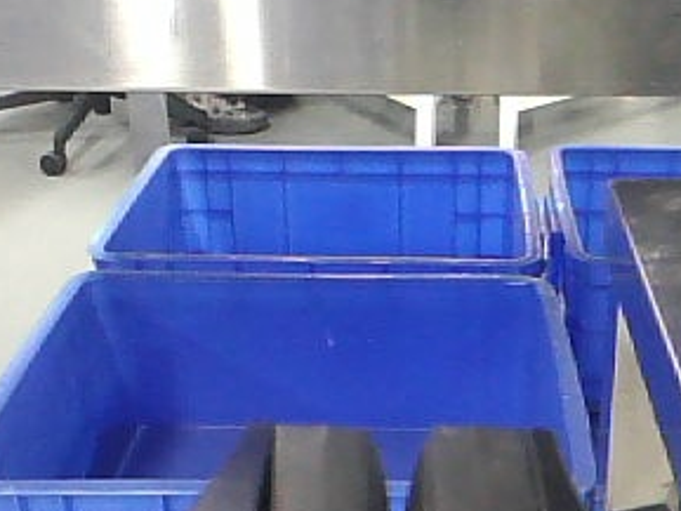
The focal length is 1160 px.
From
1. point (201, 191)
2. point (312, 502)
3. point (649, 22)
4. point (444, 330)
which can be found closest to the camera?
point (312, 502)

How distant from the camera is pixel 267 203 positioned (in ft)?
4.285

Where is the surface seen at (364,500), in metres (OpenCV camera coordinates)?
(0.002, 0.022, 0.105)

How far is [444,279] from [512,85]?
1.542 ft

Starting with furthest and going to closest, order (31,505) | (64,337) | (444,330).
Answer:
(444,330)
(64,337)
(31,505)

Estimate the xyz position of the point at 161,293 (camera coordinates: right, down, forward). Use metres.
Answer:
(-0.153, 0.032, 0.996)

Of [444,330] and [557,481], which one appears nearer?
[557,481]

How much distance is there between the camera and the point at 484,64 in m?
0.537

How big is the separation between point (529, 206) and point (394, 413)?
32.8cm

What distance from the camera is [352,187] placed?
51.45 inches

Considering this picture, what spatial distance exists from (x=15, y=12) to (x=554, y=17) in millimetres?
247

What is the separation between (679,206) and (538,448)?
1.493 ft

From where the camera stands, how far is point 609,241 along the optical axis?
0.534 meters

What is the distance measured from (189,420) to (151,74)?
1.823 feet

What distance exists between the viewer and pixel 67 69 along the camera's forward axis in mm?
547

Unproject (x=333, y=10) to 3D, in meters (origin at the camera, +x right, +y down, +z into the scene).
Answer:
(-0.003, -0.112, 0.530)

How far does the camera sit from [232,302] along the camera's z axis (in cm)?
100.3

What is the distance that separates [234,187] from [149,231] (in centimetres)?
15.4

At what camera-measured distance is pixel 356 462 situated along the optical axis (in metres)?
0.109

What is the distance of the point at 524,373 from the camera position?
1042 mm

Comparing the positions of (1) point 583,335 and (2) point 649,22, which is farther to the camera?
(1) point 583,335

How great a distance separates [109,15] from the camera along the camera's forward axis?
0.535m

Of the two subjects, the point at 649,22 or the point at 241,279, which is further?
the point at 241,279
